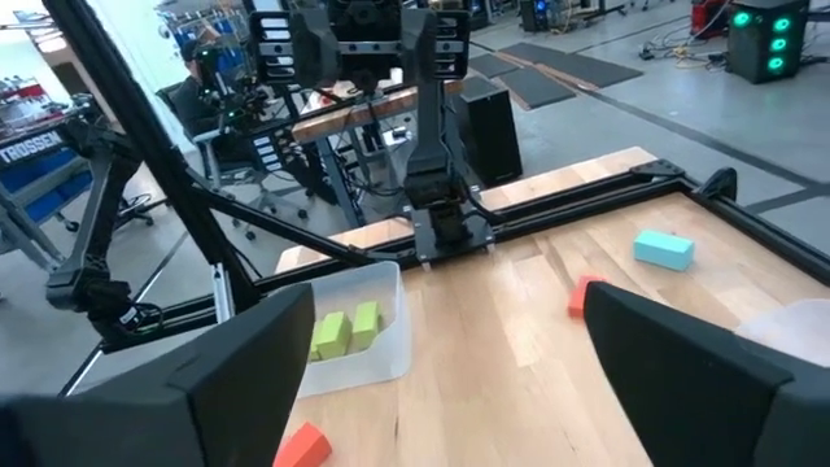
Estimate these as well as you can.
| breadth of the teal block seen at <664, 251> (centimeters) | 4 |
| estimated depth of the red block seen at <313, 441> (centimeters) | 42 |
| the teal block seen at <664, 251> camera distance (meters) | 0.51 |
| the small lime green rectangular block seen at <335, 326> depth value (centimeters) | 55 |
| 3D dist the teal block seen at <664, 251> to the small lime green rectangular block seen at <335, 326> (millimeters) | 432 |
